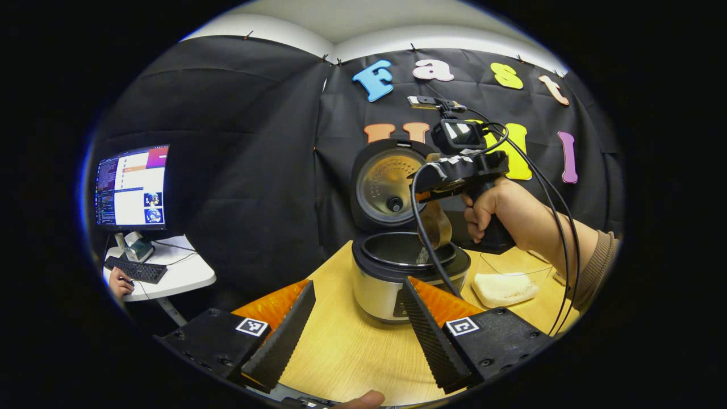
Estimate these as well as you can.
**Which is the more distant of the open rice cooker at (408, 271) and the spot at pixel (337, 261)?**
The spot at pixel (337, 261).

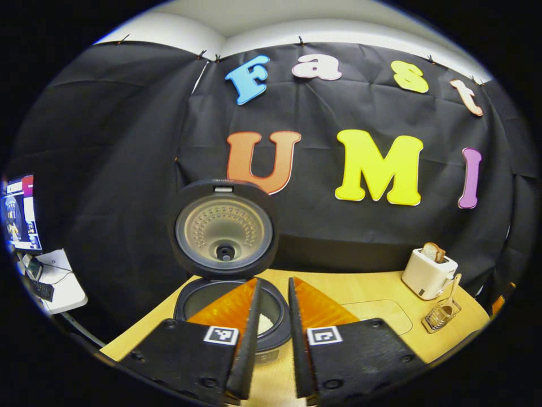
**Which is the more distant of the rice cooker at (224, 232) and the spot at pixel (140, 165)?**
The spot at pixel (140, 165).

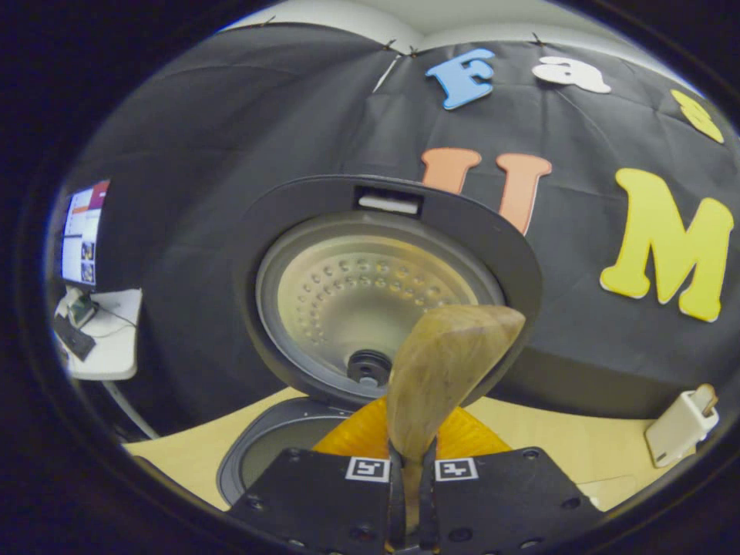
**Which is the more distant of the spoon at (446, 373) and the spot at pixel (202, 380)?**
The spot at pixel (202, 380).

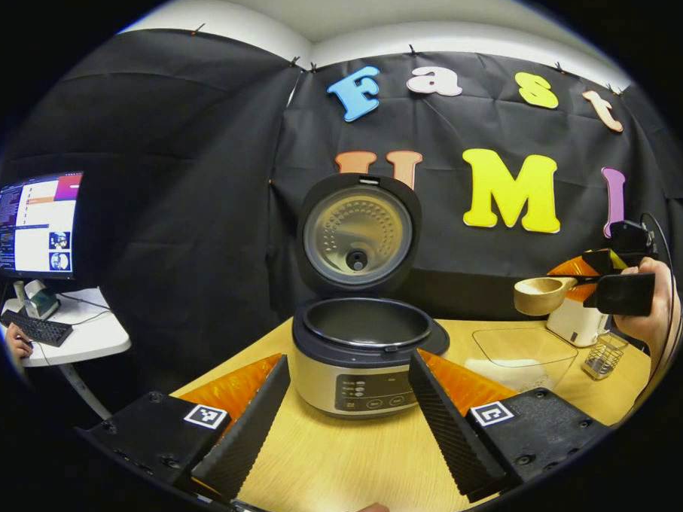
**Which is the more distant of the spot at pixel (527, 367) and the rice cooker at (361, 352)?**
The spot at pixel (527, 367).

